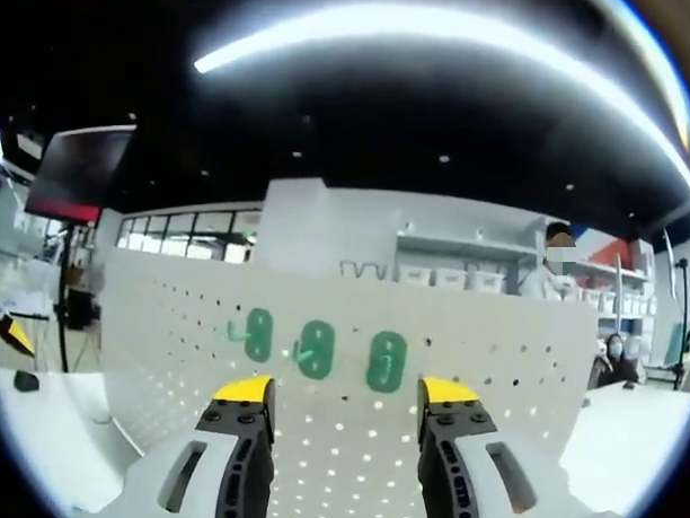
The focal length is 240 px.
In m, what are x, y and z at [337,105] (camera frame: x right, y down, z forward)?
(-0.066, -1.369, 1.810)

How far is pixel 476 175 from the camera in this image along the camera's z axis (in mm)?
2239

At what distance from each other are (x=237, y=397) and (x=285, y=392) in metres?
0.093

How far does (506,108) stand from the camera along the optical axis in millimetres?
1377

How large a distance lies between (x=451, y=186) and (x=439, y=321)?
2.790 m

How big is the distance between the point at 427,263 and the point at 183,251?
4310 millimetres

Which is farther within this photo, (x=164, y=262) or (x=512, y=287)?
(x=512, y=287)

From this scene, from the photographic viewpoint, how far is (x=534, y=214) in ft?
7.538

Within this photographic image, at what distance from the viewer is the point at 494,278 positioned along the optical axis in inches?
68.75

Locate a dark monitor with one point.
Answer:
(82, 165)

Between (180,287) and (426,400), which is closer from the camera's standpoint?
(426,400)

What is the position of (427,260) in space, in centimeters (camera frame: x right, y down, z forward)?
(87.9, 0.8, 243.2)

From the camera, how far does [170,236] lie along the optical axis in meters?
4.042

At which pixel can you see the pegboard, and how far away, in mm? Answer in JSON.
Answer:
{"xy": [489, 351], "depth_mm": 137}

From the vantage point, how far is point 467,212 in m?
2.508

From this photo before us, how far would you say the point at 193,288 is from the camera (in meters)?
0.209

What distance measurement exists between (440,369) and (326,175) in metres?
2.883

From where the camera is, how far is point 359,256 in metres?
2.662

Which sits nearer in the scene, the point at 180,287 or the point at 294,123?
the point at 180,287
